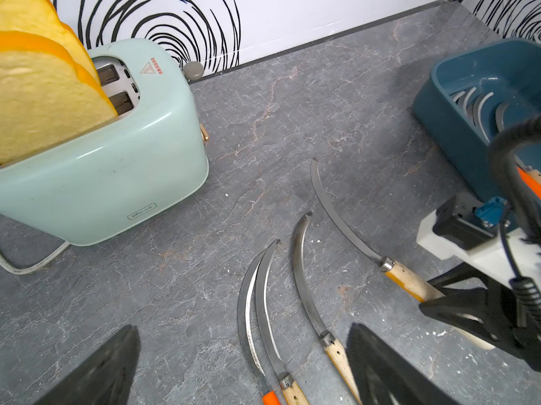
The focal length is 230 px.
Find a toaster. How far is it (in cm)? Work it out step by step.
Location: (85, 189)
Edge pixels: (0, 213), (190, 90)
Apparent size = sqrt((190 - 0)^2 + (213 - 90)^2) = 226 px
True size ≈ 20.8 cm
Depth = focal length * true size / apparent size = 230 * 20.8 / 226 = 21.2 cm
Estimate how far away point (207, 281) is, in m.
0.318
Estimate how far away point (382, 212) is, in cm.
36.2
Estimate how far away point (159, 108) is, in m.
0.220
